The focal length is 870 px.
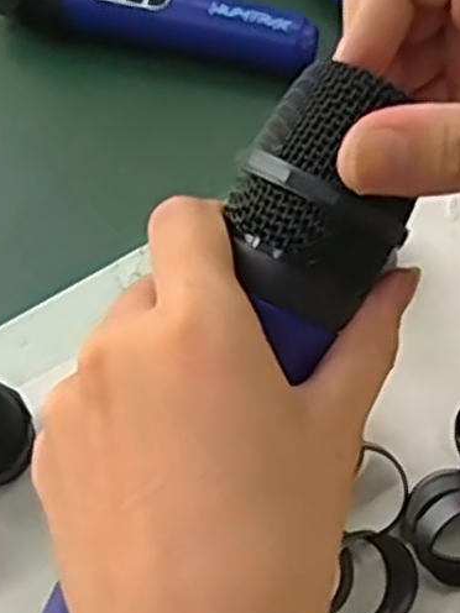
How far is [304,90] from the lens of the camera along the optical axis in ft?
0.726

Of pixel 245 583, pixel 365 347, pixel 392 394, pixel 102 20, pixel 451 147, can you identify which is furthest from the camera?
pixel 102 20

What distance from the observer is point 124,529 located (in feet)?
0.617

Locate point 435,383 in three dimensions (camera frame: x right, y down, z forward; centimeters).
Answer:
(10.1, 3.8, 41.9)

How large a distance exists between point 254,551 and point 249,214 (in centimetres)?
8.6

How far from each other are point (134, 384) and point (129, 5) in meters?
0.366

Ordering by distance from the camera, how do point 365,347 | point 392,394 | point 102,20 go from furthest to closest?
point 102,20 > point 392,394 > point 365,347

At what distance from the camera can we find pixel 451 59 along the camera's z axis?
26.7 centimetres

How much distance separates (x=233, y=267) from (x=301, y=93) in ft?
0.159

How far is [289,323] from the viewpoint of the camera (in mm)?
220

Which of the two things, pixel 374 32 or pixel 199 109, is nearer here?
pixel 374 32

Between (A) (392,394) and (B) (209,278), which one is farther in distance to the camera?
(A) (392,394)

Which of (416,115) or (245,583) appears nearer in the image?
(245,583)

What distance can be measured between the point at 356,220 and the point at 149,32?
1.123 feet

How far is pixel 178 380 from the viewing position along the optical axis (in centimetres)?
18.9

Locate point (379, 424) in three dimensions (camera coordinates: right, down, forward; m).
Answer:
(0.070, 0.056, 0.403)

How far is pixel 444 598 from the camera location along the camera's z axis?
371 millimetres

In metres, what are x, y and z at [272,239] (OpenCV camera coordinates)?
(0.011, -0.017, 0.218)

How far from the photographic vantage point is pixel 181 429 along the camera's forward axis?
7.30 inches

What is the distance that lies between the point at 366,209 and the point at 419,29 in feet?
0.262

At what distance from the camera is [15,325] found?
46.2 centimetres

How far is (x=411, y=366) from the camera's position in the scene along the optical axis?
16.67 inches

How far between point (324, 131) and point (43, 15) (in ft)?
1.184
